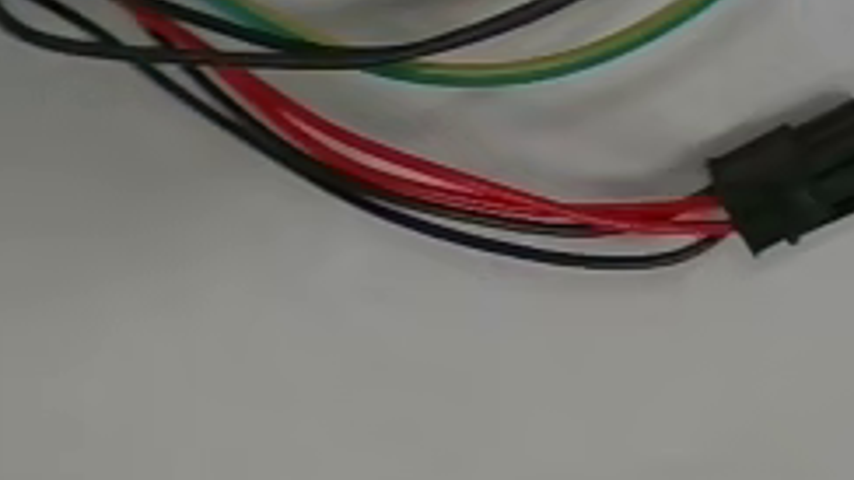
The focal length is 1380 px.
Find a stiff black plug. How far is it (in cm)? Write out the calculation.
Pixel: (803, 169)
Edge pixels: (774, 128), (822, 226)
Size in the image = sqrt((822 - 774)^2 + (226 - 128)^2) = 109 px
Real size: about 1.8 cm
Distance = focal length * real size / size in the image = 1380 * 1.8 / 109 = 22.8 cm
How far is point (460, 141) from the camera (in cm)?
23.2
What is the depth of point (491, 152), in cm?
23.2
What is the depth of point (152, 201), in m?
0.245
